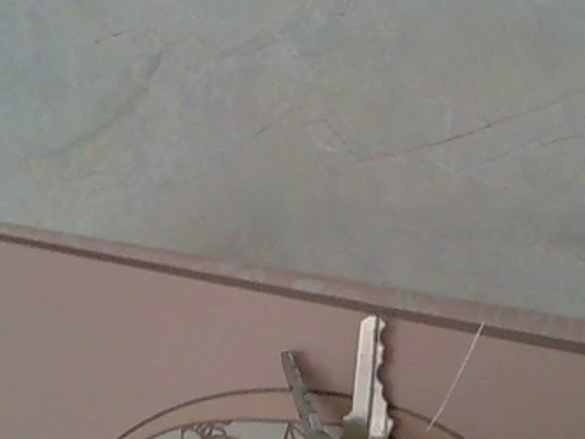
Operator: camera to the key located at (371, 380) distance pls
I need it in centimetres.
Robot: around 10.5cm
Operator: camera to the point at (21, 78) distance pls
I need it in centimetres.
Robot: around 29.4cm
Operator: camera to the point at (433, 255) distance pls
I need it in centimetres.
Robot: around 18.7cm
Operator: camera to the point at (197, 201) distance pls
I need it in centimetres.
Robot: around 23.3cm
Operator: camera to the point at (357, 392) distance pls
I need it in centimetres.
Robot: around 10.5cm
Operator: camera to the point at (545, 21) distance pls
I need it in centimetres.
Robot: around 18.4cm
